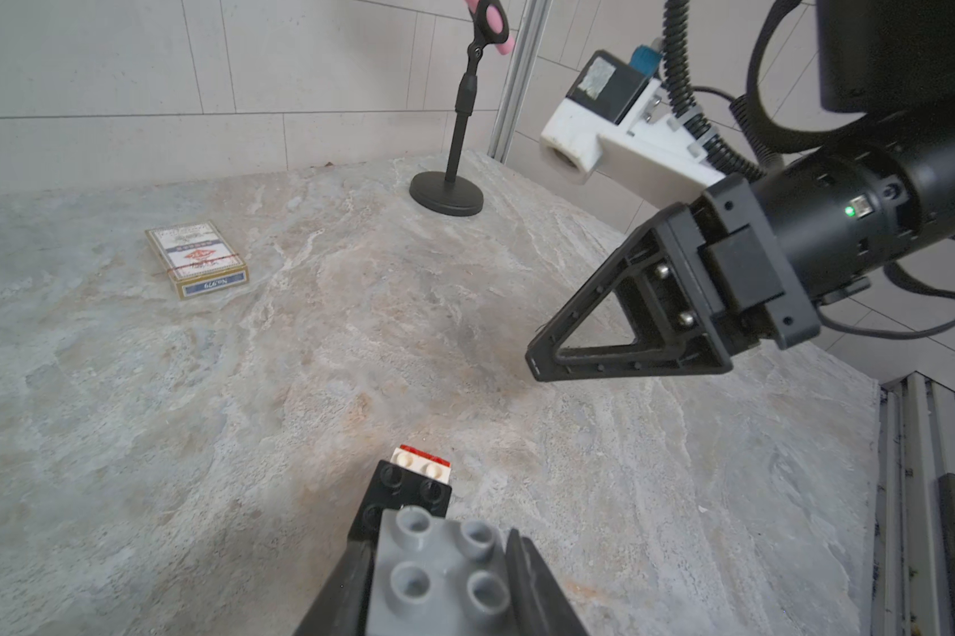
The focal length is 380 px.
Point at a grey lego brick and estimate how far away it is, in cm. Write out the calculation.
Position in the image: (441, 611)
Opposite edges: (372, 583), (506, 583)
Apparent span = 506 - 372 = 134 px
Real span ≈ 2.7 cm
Distance from the camera = focal length · real span / apparent span = 380 · 2.7 / 134 = 7.7 cm
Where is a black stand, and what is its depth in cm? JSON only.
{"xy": [444, 192], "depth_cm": 54.0}
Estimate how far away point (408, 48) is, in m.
0.56
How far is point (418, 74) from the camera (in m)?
0.59
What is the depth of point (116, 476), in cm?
21.0
